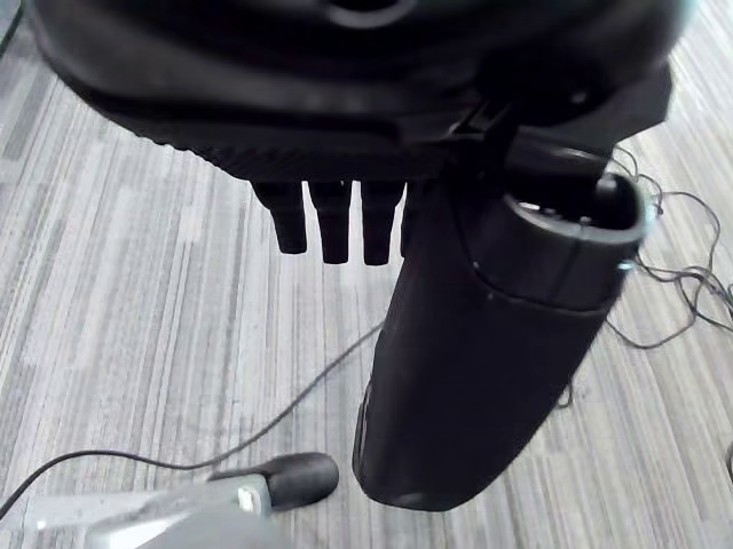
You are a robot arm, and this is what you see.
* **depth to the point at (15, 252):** 26.1in
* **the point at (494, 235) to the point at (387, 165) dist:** 1.0in
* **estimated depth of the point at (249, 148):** 2.4in
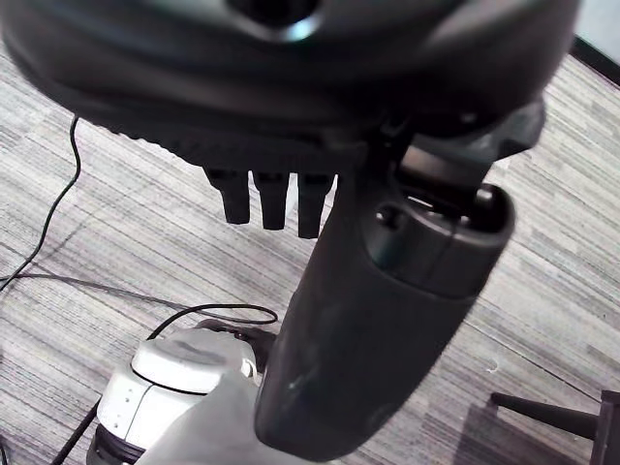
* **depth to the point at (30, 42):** 1.8in
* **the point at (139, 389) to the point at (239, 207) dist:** 7.6in
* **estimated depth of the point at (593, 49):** 40.0in
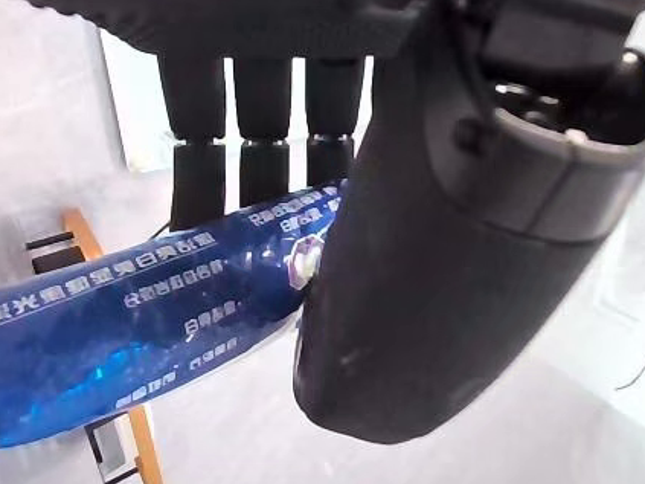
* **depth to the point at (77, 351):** 3.0in
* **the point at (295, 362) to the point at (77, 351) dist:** 1.6in
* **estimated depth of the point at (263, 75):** 4.9in
